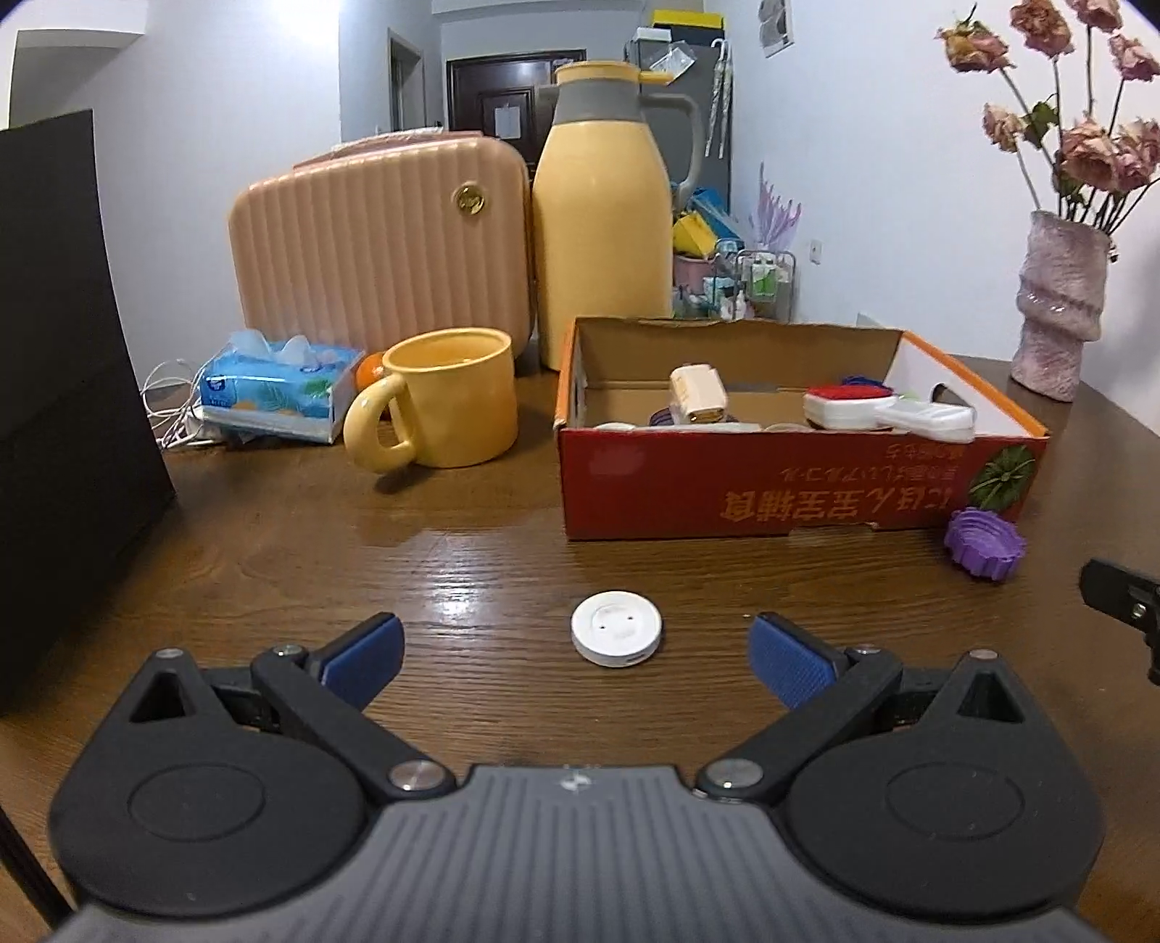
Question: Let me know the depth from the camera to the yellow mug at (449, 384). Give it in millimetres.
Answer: About 345 millimetres.

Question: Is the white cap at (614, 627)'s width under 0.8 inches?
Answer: No.

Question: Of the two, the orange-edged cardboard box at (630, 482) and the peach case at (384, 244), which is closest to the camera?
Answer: The orange-edged cardboard box.

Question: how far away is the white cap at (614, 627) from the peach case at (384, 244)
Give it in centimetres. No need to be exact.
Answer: About 40 centimetres.

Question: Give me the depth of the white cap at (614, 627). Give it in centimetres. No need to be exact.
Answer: About 24 centimetres.

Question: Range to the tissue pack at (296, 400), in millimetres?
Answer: About 393 millimetres.

